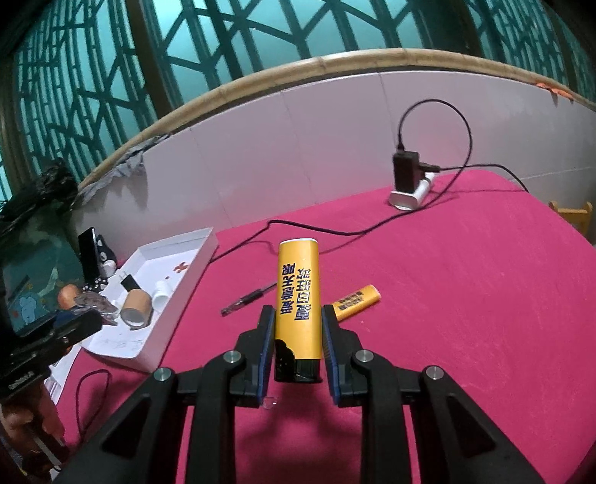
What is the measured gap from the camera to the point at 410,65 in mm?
364

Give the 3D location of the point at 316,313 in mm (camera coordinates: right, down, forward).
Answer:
(9, 35, 112)

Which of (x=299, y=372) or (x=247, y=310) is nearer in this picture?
(x=299, y=372)

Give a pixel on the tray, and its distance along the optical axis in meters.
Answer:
[193, 267], 0.363 meters

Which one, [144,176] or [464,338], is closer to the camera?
[464,338]

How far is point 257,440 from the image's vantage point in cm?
15.2

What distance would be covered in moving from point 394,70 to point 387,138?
0.561 ft

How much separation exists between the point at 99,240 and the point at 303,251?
2.078 ft

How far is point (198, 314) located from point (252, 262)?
0.124 m

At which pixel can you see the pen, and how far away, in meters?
[249,299], 0.305 meters

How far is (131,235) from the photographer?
52.7 cm

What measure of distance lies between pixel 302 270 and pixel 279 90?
434 millimetres

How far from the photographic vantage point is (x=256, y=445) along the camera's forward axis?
0.483ft

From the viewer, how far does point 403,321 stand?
8.51 inches

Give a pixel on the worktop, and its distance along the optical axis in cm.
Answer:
(471, 298), 20.2 cm

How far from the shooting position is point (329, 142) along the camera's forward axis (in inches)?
16.83

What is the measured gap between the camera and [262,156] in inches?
17.36

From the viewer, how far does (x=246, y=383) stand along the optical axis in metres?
0.065

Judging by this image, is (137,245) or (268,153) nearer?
(268,153)

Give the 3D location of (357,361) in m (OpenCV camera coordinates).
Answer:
(0.021, 0.042, 0.073)
